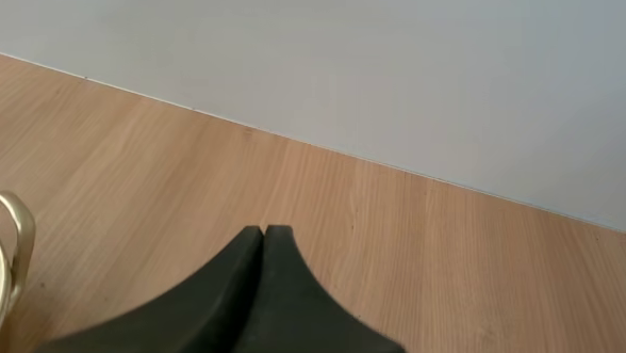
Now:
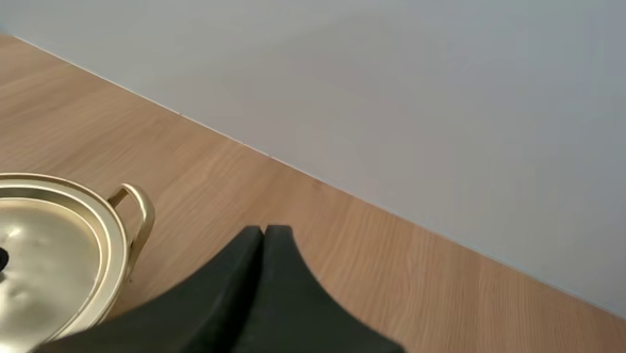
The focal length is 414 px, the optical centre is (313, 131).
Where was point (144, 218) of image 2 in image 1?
[19, 229]
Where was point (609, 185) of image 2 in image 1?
[548, 93]
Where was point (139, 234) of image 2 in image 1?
[19, 248]
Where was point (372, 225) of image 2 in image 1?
[310, 167]
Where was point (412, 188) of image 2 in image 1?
[347, 122]
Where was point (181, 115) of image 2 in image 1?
[87, 79]
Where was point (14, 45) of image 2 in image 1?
out of view
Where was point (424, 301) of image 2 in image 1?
[368, 240]
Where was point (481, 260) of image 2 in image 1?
[428, 184]
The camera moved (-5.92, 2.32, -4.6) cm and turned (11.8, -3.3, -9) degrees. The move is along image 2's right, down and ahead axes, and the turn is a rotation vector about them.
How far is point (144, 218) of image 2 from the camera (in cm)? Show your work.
Match in image 1: (19, 229)
Lens distortion: small
Corrected for the turn = (19, 229) rotated by (-11.8, 3.3, 9) degrees = (19, 270)
Shift in x = 19 - 144 = -125 px
Pixels from centre = 19 - 313 = -294 px
Depth = (focal length * move right - pixels from centre * move ahead) / shift = (414 * (-5.92) - (-294) * (-4.6)) / (-125) = (-2450.88 - 1352.4) / (-125) = -3803.28 / (-125) = 30.4 cm
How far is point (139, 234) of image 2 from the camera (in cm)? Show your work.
Match in image 1: (19, 248)
Lens distortion: small
Corrected for the turn = (19, 248) rotated by (-11.8, 3.3, 9) degrees = (13, 291)
Shift in x = 13 - 139 = -126 px
Pixels from centre = 13 - 313 = -300 px
Depth = (focal length * move right - pixels from centre * move ahead) / shift = (414 * (-5.92) - (-300) * (-4.6)) / (-126) = (-2450.88 - 1380) / (-126) = -3830.88 / (-126) = 30.4 cm
